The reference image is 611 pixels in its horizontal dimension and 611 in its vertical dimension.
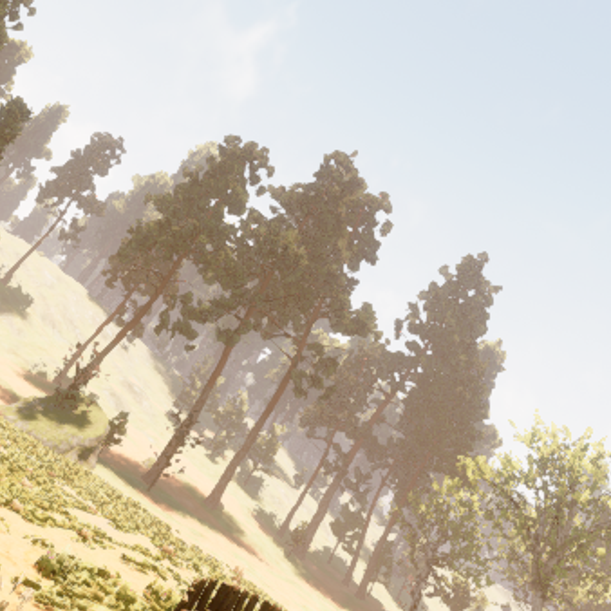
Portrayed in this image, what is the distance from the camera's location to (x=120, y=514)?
104 feet

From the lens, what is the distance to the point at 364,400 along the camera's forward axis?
7820cm

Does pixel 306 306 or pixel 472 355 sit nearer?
pixel 306 306

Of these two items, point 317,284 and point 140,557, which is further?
point 317,284

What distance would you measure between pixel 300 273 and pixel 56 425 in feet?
78.8

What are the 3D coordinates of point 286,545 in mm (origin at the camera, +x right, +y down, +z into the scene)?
(-2220, 26025, 70266)

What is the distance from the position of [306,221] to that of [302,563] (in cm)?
3653

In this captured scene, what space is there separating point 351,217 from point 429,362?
21441 millimetres

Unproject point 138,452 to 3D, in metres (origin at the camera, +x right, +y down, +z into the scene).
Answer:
(-16.52, 13.90, 59.81)

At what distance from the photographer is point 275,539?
6646 cm

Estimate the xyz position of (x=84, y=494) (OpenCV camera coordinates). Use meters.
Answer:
(-10.79, 8.86, 29.81)

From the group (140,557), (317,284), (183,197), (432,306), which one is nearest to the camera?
(140,557)

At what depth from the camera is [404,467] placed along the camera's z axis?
244ft

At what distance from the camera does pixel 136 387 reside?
82.1 meters

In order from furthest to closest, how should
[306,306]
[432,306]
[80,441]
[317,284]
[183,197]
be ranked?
1. [432,306]
2. [317,284]
3. [306,306]
4. [183,197]
5. [80,441]

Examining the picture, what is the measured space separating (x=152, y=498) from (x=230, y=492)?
29682mm

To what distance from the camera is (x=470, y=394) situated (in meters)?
70.6

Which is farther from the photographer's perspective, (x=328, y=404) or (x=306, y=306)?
(x=328, y=404)

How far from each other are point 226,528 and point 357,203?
113 feet

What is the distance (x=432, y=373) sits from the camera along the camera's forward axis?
69.7 metres

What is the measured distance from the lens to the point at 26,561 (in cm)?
1237

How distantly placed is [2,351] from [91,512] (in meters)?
44.1

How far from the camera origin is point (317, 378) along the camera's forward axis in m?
56.1
